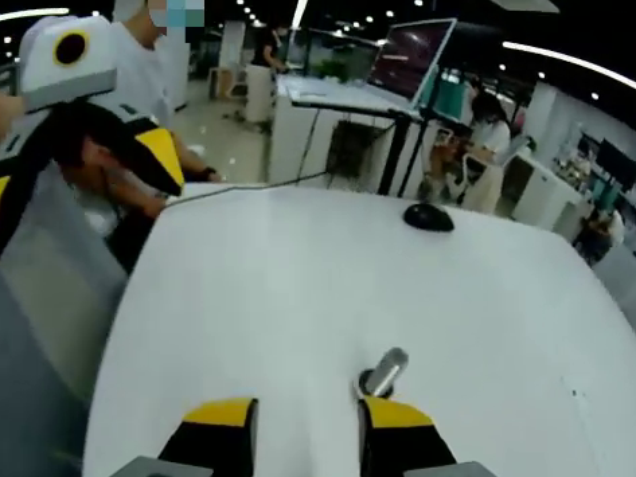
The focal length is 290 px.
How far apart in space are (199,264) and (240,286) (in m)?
0.065

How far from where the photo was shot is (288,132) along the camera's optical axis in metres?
2.030

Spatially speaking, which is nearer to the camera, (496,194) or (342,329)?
(342,329)

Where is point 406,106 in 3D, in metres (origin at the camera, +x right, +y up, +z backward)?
(0.188, 0.281, -0.537)

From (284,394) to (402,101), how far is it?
59.3 centimetres

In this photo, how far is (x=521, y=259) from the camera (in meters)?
0.500

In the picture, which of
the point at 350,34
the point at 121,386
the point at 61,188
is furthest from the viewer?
the point at 350,34

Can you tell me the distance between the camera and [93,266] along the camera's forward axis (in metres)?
0.254

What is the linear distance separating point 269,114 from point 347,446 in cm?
359.5

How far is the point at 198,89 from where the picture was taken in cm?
429.2

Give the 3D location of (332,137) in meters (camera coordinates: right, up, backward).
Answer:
(0.116, 0.752, -2.031)

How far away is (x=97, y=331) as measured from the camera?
0.759 ft

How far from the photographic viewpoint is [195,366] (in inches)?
8.71

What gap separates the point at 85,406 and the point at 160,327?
0.121 m

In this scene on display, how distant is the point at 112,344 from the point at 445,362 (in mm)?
353

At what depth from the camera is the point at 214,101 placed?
4217 millimetres

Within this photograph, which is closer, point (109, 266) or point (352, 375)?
point (352, 375)

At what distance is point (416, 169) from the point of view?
209.3 cm

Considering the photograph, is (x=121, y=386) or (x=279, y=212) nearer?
(x=121, y=386)

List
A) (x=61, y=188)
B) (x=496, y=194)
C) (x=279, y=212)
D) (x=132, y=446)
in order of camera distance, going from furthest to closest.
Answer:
1. (x=496, y=194)
2. (x=279, y=212)
3. (x=61, y=188)
4. (x=132, y=446)

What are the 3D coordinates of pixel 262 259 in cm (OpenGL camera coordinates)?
(-6.9, -2.7, -35.5)

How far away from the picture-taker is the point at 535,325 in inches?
13.56

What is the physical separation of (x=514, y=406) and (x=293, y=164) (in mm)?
2118
